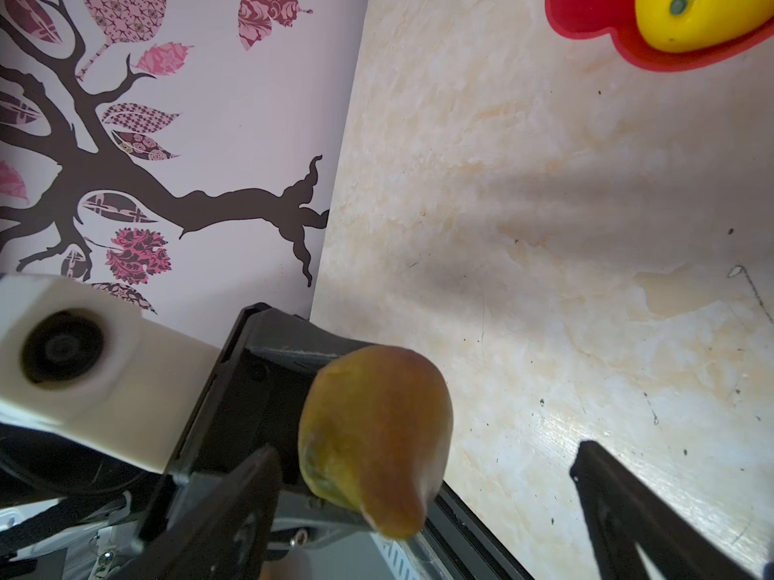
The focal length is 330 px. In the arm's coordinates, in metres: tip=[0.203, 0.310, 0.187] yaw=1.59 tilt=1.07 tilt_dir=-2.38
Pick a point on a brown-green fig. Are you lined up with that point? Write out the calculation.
Brown-green fig: pixel (377, 436)
Where the gripper would land, going straight down: (648, 414)
Error right in the image ≈ -0.013 m
Error up in the image ≈ 0.007 m, after correcting for the viewing angle (in raw pixels, the point is below the landing spot)
Image right, in the arm's axes = (cos(yaw), sin(yaw)) = (cos(1.59), sin(1.59)) = (-0.019, 1.000)
Image up, in the arm's axes = (-sin(yaw), cos(yaw)) = (-1.000, -0.019)
Move = error right · image right + error up · image up = -0.013 · (-0.019, 1.000) + 0.007 · (-1.000, -0.019) = (-0.007, -0.013) m
Target = tip + move = (0.203, 0.310) + (-0.007, -0.013) = (0.196, 0.297) m
Distance to move = √((-0.007)² + (-0.013)²) = 0.015 m
Lined up (within 0.02 m)? 0.015 < 0.02, so yes
